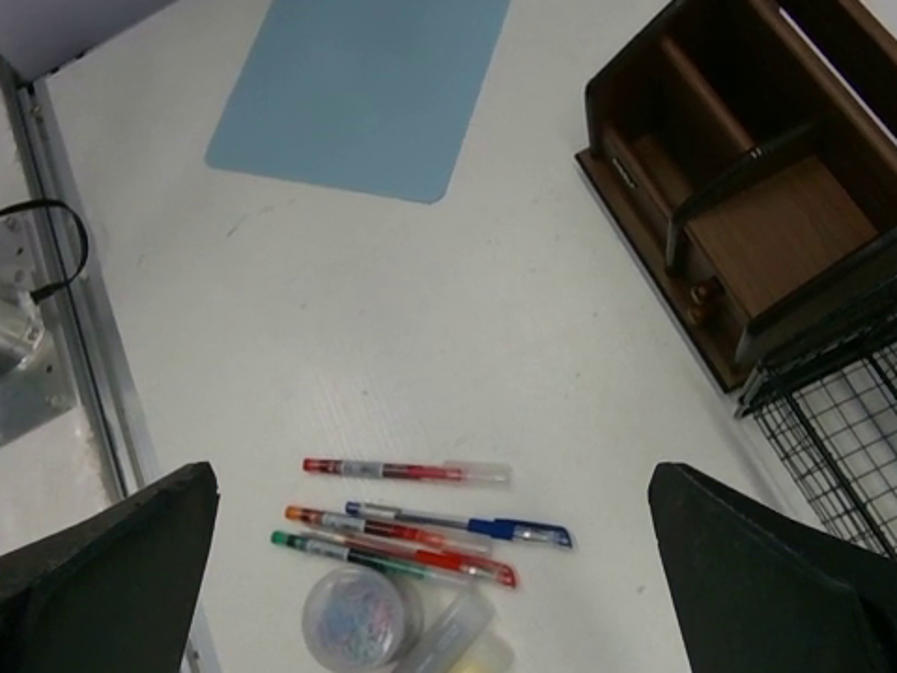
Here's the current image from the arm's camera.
If the robot moves its gripper to the left, does the gripper head away from the yellow highlighter located at <488, 660>? Answer in JSON.
=> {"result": true}
gripper goes 2.8 inches forward, fingertips short of the orange highlighter located at <462, 623>? Answer in JSON.
=> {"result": true}
If the small round container located at <363, 619> moves right, does it get farther from the gripper? Answer in JSON.
=> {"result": false}
